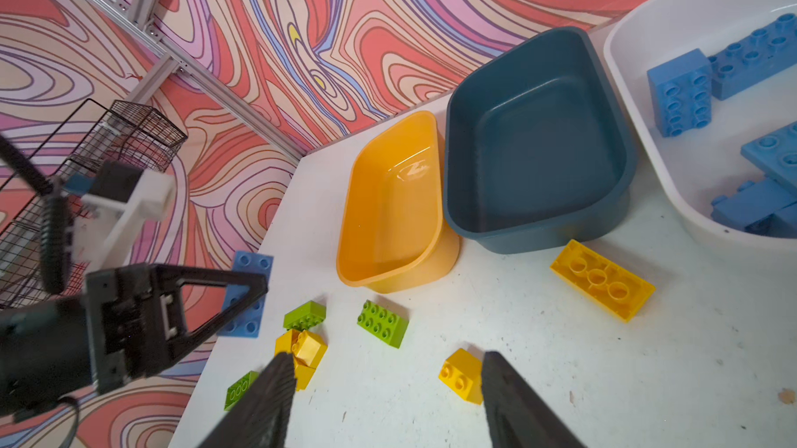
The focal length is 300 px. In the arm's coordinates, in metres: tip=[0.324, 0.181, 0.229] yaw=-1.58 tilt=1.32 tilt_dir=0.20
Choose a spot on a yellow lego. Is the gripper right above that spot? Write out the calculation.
Yellow lego: pixel (599, 279)
Spot straight below the gripper: (569, 445)
Error right in the picture ≈ 0.067 m
Error up in the picture ≈ 0.090 m
Picture right, in the arm's axes = (cos(yaw), sin(yaw)) = (cos(-1.58), sin(-1.58)) = (-0.009, -1.000)
Picture up, in the arm's axes = (-sin(yaw), cos(yaw)) = (1.000, -0.009)
Move = error right * picture right + error up * picture up = 0.067 * (-0.009, -1.000) + 0.090 * (1.000, -0.009) = (0.089, -0.068) m
Goal = tip + move = (0.324, 0.181) + (0.089, -0.068) = (0.413, 0.113) m
Length of the move = sqrt(0.089^2 + (-0.068)^2) = 0.112 m
Lined up (within 0.02 m)? 0.112 >= 0.02, so no
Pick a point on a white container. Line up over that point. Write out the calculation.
White container: pixel (663, 21)
Spot straight below the gripper: (569, 445)
Error right in the picture ≈ 0.219 m
Error up in the picture ≈ 0.280 m
Picture right, in the arm's axes = (cos(yaw), sin(yaw)) = (cos(-1.58), sin(-1.58)) = (-0.009, -1.000)
Picture up, in the arm's axes = (-sin(yaw), cos(yaw)) = (1.000, -0.009)
Move = error right * picture right + error up * picture up = 0.219 * (-0.009, -1.000) + 0.280 * (1.000, -0.009) = (0.278, -0.222) m
Goal = tip + move = (0.324, 0.181) + (0.278, -0.222) = (0.602, -0.041) m
Length of the move = sqrt(0.278^2 + (-0.222)^2) = 0.356 m
Lined up to begin with (within 0.02 m)? 0.356 >= 0.02, so no
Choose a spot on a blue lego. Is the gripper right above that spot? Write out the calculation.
Blue lego: pixel (678, 80)
Spot straight below the gripper: (569, 445)
Error right in the picture ≈ 0.179 m
Error up in the picture ≈ 0.190 m
Picture right, in the arm's axes = (cos(yaw), sin(yaw)) = (cos(-1.58), sin(-1.58)) = (-0.009, -1.000)
Picture up, in the arm's axes = (-sin(yaw), cos(yaw)) = (1.000, -0.009)
Move = error right * picture right + error up * picture up = 0.179 * (-0.009, -1.000) + 0.190 * (1.000, -0.009) = (0.188, -0.181) m
Goal = tip + move = (0.324, 0.181) + (0.188, -0.181) = (0.512, 0.000) m
Length of the move = sqrt(0.188^2 + (-0.181)^2) = 0.261 m
Lined up (within 0.02 m)? 0.261 >= 0.02, so no
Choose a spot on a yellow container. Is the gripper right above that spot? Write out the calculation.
Yellow container: pixel (398, 244)
Spot straight below the gripper: (569, 445)
Error right in the picture ≈ -0.135 m
Error up in the picture ≈ 0.225 m
Picture right, in the arm's axes = (cos(yaw), sin(yaw)) = (cos(-1.58), sin(-1.58)) = (-0.009, -1.000)
Picture up, in the arm's axes = (-sin(yaw), cos(yaw)) = (1.000, -0.009)
Move = error right * picture right + error up * picture up = -0.135 * (-0.009, -1.000) + 0.225 * (1.000, -0.009) = (0.226, 0.133) m
Goal = tip + move = (0.324, 0.181) + (0.226, 0.133) = (0.550, 0.314) m
Length of the move = sqrt(0.226^2 + 0.133^2) = 0.262 m
Lined up (within 0.02 m)? 0.262 >= 0.02, so no
